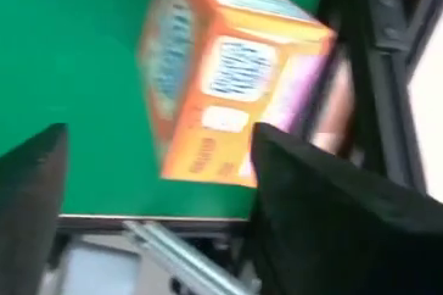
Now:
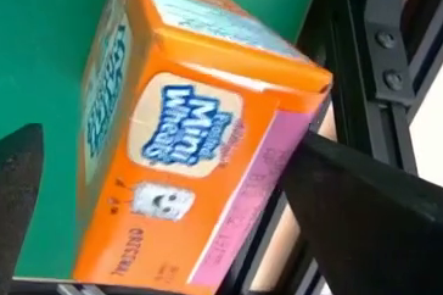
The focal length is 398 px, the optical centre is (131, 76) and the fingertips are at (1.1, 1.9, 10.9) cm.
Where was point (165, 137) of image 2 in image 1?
[225, 76]
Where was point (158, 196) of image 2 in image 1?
[222, 115]
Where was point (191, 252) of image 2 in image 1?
[242, 153]
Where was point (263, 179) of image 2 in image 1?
[291, 101]
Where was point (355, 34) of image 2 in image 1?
out of view
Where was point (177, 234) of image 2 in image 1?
[234, 140]
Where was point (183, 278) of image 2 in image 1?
[236, 172]
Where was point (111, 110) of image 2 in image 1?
[179, 65]
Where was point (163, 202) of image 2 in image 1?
[226, 119]
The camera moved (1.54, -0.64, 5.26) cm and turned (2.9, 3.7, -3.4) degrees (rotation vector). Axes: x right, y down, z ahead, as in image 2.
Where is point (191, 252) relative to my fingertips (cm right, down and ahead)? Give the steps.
Same point in image 1: (242, 153)
Lens distortion: small
With the camera's turn undone = (242, 153) rotated by (-2.9, -3.7, 3.4) degrees = (211, 178)
Shift in y = 178 − 252 = -74 px
Pixels from centre = 178 − 76 = 102 px
Depth = (focal length × move down − pixels from centre × move ahead) ÷ shift = (398 × (-0.64) − 102 × 5.26) ÷ (-74) = (-254.72 − 536.52) ÷ (-74) = -791.24 ÷ (-74) = 10.7 cm
Right of the camera = (x − centre x) × depth ÷ focal length = (191 − 131) × 10.7 ÷ 398 = 1.6 cm
Down from the camera = (y − centre y) × depth ÷ focal length = (252 − 76) × 10.7 ÷ 398 = 4.7 cm
From the fingertips = (right, down, depth) − fingertips = (1.6, 4.7, 10.7) − (1.1, 1.9, 10.9) = (0.5, 2.8, -0.2) cm
Between the fingers? no
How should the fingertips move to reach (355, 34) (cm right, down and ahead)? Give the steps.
Same point in image 1: out of view, so can't triangulate
Estimated depth ≈ 16.7 cm
Right of the camera = (x − centre x) × depth ÷ focal length = (355 − 131) × 16.7 ÷ 398 = 9.4 cm
Down from the camera = (y − centre y) × depth ÷ focal length = (34 − 76) × 16.7 ÷ 398 = -1.8 cm
From the fingertips = (right, down, depth) − fingertips = (9.4, -1.8, 16.7) − (1.1, 1.9, 10.9) = (8.3, -3.7, 5.8) cm
Between the fingers? no
